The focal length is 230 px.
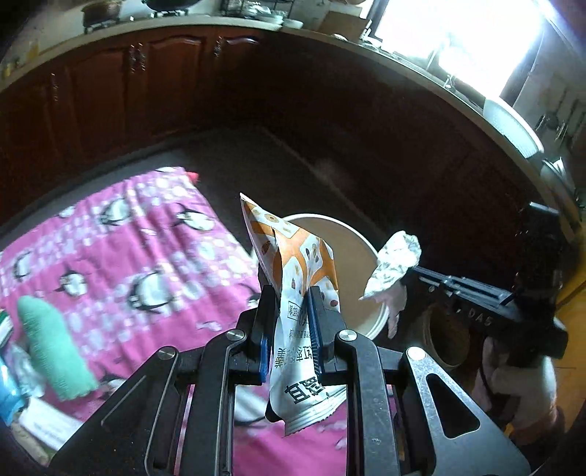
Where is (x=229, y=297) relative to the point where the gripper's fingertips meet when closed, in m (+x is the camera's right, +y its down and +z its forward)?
(-0.062, 0.023, 0.090)

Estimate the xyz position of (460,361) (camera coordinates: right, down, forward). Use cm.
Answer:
(71.6, 51.2, 64.3)

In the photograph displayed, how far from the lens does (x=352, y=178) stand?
1089 millimetres

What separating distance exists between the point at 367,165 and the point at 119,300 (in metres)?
1.060

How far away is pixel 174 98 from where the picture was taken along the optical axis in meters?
0.888

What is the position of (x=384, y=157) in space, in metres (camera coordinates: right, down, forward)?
(0.423, -0.371, 0.903)

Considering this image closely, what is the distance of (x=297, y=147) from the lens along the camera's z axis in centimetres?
126.3

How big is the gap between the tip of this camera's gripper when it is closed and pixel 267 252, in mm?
36

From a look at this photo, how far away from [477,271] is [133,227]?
117.0 centimetres

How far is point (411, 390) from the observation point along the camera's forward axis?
0.172 ft

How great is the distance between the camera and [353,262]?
0.490 m

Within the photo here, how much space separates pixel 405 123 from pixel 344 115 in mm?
316

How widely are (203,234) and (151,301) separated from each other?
0.102m

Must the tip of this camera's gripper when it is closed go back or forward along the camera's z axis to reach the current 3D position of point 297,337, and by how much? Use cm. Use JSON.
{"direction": "back", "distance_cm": 2.6}

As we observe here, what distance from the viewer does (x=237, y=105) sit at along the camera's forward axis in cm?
120.4

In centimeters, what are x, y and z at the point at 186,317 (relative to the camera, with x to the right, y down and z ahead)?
(-10.2, 7.6, 19.7)

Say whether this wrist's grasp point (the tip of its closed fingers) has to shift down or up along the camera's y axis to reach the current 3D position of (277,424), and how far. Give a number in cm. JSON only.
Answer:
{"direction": "down", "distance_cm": 11.6}

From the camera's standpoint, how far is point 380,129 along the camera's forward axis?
0.851 m

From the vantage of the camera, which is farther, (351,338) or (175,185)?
(175,185)

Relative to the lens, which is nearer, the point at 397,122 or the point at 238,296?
the point at 238,296

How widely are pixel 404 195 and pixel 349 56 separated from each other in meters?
0.700

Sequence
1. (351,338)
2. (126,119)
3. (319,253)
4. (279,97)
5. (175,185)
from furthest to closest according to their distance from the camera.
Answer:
(279,97)
(126,119)
(175,185)
(319,253)
(351,338)

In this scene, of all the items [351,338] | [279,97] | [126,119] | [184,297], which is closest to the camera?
[351,338]

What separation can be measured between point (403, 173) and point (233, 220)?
0.778 meters

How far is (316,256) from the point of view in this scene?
0.132 meters

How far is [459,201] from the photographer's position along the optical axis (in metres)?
0.721

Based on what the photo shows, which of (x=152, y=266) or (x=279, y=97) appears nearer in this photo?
(x=152, y=266)
